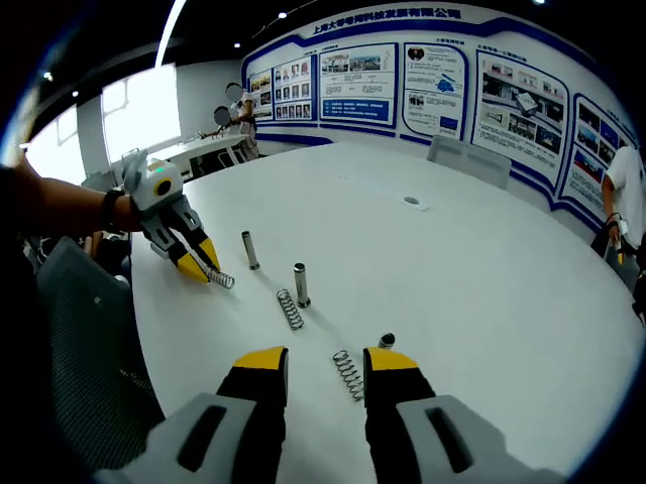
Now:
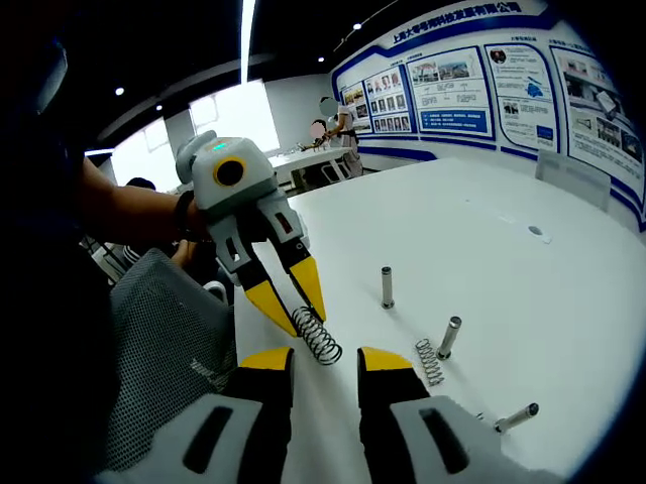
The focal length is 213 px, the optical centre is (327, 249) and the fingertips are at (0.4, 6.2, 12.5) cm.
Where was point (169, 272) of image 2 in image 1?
[83, 263]
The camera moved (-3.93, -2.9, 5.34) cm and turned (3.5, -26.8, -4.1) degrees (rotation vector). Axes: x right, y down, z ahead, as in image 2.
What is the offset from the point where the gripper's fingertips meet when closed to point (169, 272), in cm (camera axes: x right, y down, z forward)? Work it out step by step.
Same point in image 1: (83, 263)
Lens distortion: too large to triangulate
Estimated depth ≈ 23.8 cm
Right of the camera ≈ -22.1 cm
Down from the camera ≈ 3.2 cm
Offset = (right, down, depth) − fingertips = (-22.1, 3.2, 23.8) − (0.4, 6.2, 12.5) = (-22.5, -3.0, 11.3) cm
Is that point where the fingertips would close? no
